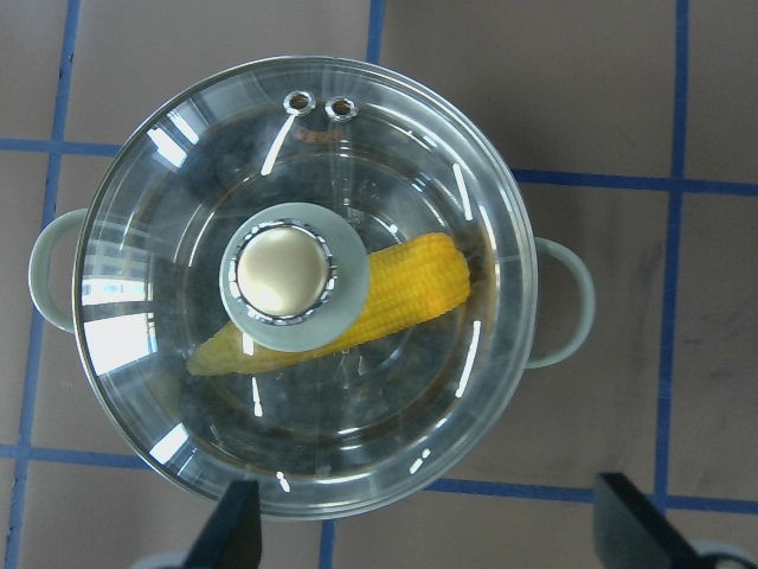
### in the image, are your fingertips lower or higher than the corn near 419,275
Lower.

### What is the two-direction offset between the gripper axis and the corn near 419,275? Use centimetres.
1.0 centimetres to the right; 4.8 centimetres up.

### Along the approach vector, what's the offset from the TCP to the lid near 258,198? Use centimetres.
About 20.7 centimetres.

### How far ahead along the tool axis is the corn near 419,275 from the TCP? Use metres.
About 0.169 metres.

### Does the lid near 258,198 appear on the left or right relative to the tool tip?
Left.

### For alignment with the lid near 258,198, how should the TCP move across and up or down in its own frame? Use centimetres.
9.3 centimetres to the left; 9.6 centimetres up.

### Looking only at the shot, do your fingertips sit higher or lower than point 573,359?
Lower.

